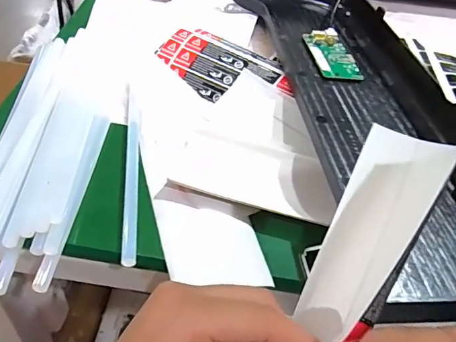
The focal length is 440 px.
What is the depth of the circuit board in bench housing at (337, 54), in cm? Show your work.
Endpoints: (303, 34), (363, 79)
True span: about 9.0 cm
Apparent span = sqrt((363 - 303)^2 + (79 - 34)^2) = 75 px
Depth = focal length * true span / apparent span = 440 * 9.0 / 75 = 52.8 cm
